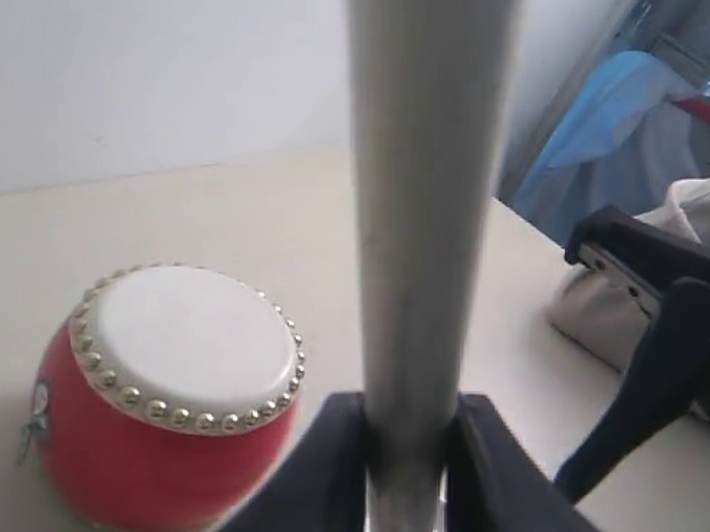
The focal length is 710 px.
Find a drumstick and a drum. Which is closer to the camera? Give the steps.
Drumstick: at (433, 6), depth ~ 5.9 cm
Drum: at (168, 381), depth ~ 34.0 cm
Comparison: 5.9 < 34.0
Answer: drumstick
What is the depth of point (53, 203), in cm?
57.4
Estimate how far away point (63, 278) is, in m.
0.513
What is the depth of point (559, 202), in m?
1.884
